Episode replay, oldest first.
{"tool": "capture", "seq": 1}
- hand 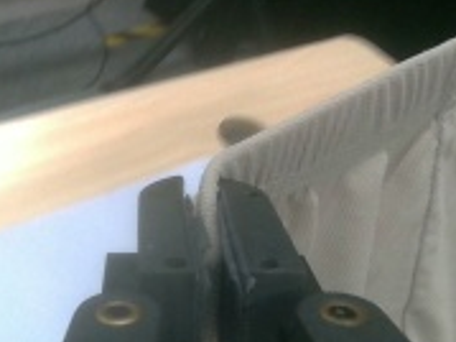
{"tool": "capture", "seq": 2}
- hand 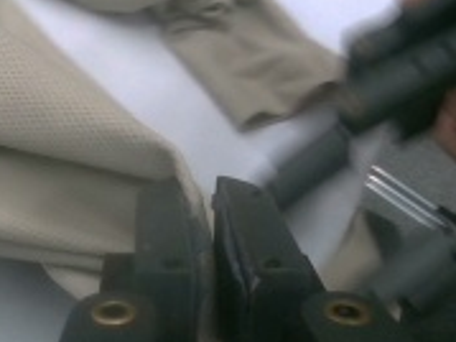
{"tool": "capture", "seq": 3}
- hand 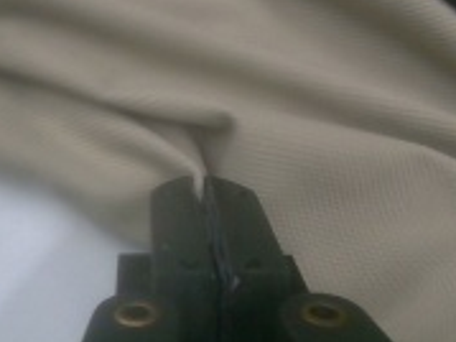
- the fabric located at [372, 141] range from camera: 123 millimeters
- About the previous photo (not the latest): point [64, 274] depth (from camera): 133 millimeters
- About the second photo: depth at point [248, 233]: 87 millimeters
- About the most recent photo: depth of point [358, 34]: 135 millimeters
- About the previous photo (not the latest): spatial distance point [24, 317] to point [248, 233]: 95 millimeters
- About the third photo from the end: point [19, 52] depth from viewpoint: 1511 millimeters
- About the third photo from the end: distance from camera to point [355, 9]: 1227 millimeters
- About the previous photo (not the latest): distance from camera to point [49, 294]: 159 millimeters
